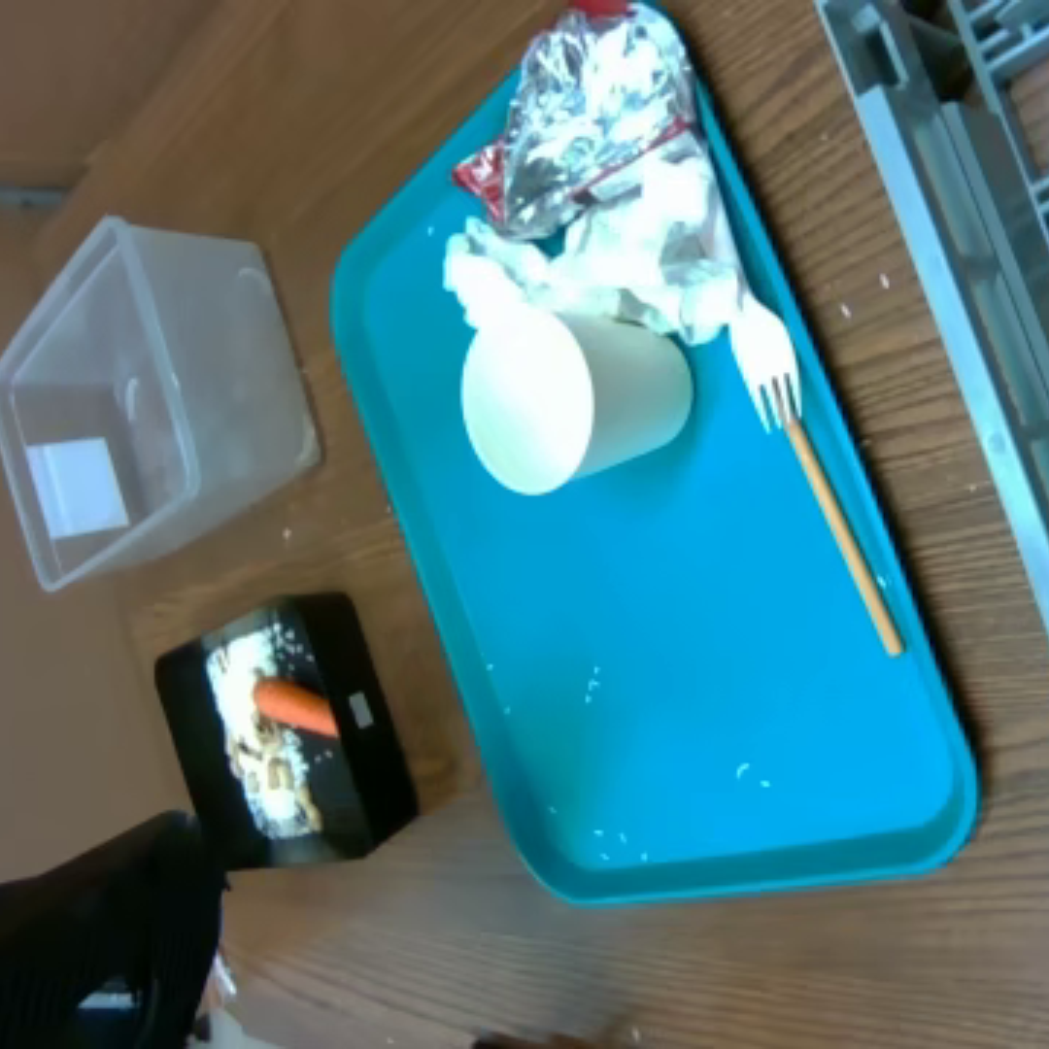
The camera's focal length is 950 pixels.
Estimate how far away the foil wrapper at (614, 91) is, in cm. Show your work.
Physical size ≈ 8.8 cm
Opposite edges: (503, 154), (686, 52)
Size in the image = √((686 − 503)² + (154 − 52)²) = 210 px
Depth = focal length × physical size / size in the image = 950 × 8.8 / 210 = 39.8 cm
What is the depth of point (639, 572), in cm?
47.8
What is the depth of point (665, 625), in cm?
47.4
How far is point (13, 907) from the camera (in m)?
0.07
